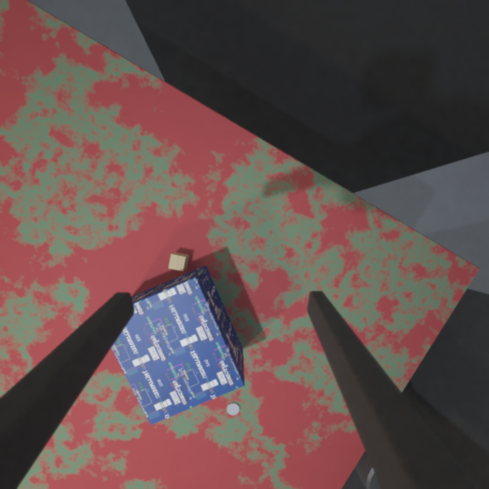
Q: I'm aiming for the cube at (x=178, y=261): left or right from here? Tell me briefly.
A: My answer: left.
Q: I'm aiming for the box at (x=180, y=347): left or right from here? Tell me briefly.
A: My answer: left.
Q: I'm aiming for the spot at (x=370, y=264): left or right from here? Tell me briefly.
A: My answer: right.
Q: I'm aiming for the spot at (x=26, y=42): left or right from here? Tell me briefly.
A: My answer: left.
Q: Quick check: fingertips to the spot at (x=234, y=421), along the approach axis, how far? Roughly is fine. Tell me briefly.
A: That'd be 9 cm.
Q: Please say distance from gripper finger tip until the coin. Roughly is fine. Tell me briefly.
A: My estimate: 29 cm.
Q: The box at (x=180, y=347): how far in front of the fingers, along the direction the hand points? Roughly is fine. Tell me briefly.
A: 7 cm more.
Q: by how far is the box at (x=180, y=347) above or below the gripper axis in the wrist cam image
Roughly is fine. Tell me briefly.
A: Moving 12 cm down aligns it.
